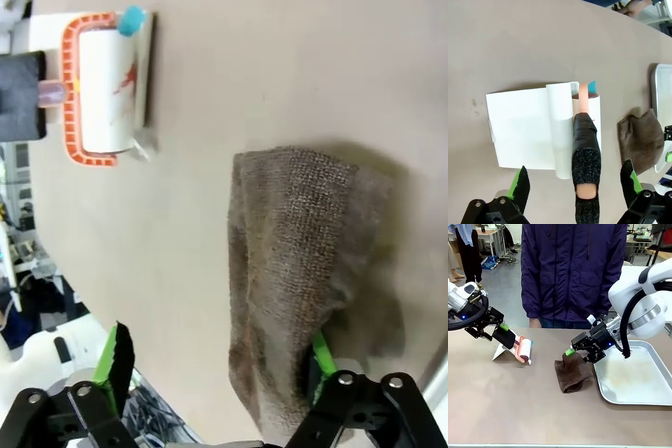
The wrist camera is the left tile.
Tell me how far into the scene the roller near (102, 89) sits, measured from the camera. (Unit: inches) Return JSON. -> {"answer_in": 9.7}
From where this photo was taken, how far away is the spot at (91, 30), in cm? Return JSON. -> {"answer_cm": 22.9}
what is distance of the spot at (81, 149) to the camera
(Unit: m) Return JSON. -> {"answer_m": 0.276}
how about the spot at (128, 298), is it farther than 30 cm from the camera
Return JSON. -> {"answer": true}
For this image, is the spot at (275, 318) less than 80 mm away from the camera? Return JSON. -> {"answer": false}
